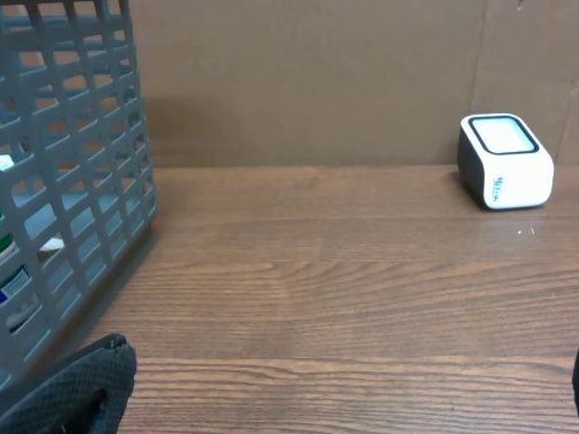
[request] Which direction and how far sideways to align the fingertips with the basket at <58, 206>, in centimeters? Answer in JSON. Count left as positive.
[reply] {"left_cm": 19.7}
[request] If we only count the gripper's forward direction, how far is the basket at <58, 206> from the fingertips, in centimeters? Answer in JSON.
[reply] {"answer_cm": 17.2}
